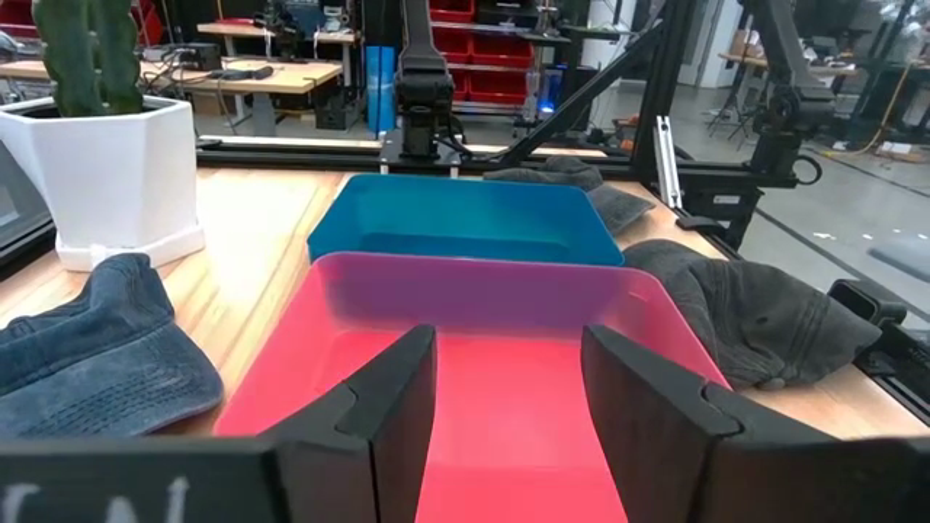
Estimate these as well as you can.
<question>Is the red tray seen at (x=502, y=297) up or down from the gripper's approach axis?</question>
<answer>down</answer>
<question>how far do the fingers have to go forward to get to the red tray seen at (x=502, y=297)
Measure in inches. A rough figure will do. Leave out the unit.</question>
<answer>10</answer>
